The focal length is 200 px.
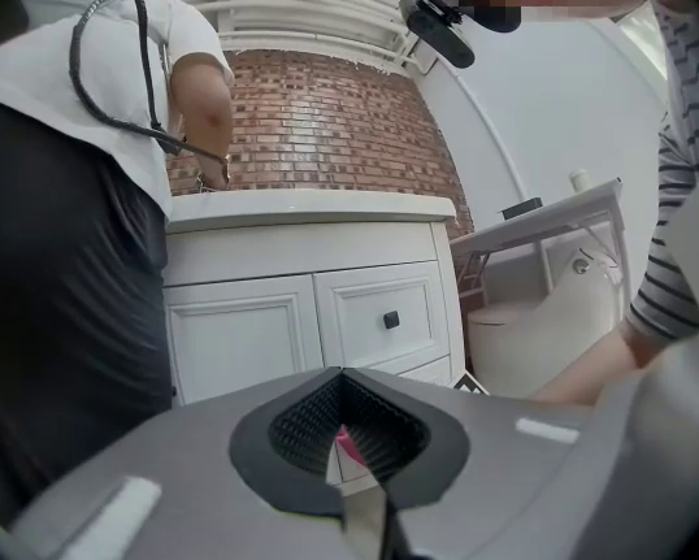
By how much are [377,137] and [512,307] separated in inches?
45.60

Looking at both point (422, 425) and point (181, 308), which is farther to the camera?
point (181, 308)

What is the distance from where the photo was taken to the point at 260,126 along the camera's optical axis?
0.795 meters

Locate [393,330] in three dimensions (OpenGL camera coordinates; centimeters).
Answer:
(8.8, -10.2, -38.8)

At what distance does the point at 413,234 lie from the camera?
427 millimetres

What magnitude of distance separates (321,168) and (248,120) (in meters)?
0.499

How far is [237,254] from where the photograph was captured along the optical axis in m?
0.304

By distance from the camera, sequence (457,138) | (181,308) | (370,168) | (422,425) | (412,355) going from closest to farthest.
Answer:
1. (422,425)
2. (181,308)
3. (412,355)
4. (370,168)
5. (457,138)

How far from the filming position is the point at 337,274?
358mm

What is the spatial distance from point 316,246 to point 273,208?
0.102 m

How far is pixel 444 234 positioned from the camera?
457 millimetres

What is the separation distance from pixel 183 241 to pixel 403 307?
437mm

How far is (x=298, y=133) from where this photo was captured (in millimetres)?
859

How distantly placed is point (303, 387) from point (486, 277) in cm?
139.3

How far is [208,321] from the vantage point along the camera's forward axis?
27.8 centimetres

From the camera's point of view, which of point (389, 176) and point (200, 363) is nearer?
point (200, 363)

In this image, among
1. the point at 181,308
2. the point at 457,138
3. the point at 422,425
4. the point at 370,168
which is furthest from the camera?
the point at 457,138

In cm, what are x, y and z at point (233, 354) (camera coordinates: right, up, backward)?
(-19.3, -12.7, -28.7)

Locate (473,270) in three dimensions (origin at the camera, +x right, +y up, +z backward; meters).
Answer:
(0.693, 0.045, -1.007)

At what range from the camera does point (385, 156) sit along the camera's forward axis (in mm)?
1024

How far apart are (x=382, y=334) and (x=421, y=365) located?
0.123 m

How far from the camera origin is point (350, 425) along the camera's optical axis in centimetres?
9.9

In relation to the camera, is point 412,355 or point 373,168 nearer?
point 412,355
